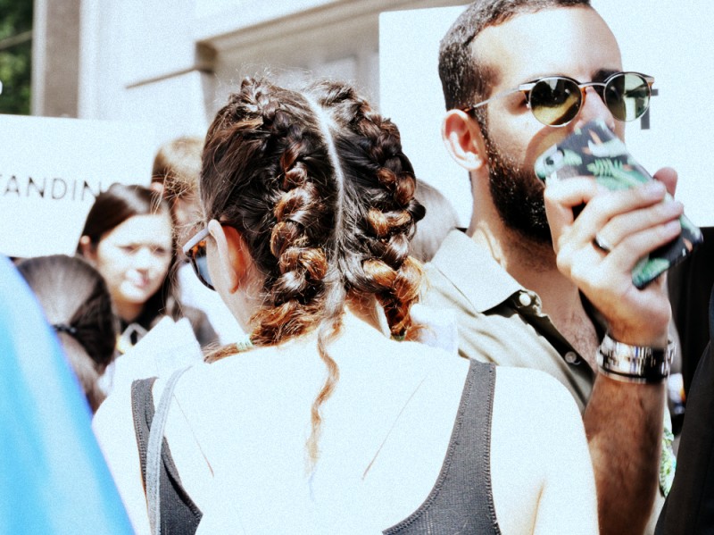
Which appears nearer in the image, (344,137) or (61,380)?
(61,380)

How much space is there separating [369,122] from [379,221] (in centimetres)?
17

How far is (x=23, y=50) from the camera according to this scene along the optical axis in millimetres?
15703

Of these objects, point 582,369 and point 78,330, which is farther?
point 78,330

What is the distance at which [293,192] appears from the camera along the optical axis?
120 cm

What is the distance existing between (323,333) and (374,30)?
189 centimetres

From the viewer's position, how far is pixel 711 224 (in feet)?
5.73

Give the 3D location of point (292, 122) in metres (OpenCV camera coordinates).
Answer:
(-0.10, -0.23, 1.24)

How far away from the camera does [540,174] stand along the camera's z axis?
5.06 feet

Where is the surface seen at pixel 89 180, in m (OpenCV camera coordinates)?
(-0.82, -0.27, 2.44)

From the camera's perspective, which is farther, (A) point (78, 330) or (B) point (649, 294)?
(A) point (78, 330)

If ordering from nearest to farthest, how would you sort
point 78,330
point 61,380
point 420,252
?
point 61,380, point 420,252, point 78,330

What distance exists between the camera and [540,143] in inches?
67.1

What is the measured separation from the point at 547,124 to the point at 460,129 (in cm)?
27

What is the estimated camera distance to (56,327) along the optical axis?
2.54m

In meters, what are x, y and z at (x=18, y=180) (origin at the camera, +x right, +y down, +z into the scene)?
(-1.03, -0.26, 2.40)

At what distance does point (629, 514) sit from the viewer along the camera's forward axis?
1.55 m

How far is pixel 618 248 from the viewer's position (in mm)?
1429

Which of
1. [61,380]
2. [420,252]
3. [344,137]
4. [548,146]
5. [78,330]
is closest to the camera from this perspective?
[61,380]

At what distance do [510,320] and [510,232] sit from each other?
206mm

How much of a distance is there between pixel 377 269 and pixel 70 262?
1619 millimetres

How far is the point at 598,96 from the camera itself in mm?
1677
